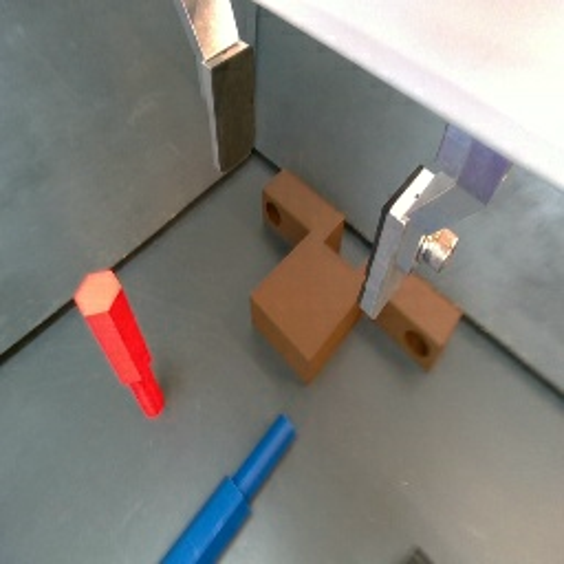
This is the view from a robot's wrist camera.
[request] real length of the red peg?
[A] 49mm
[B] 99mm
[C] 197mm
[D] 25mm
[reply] [B] 99mm
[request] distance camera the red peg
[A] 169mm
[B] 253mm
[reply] [A] 169mm
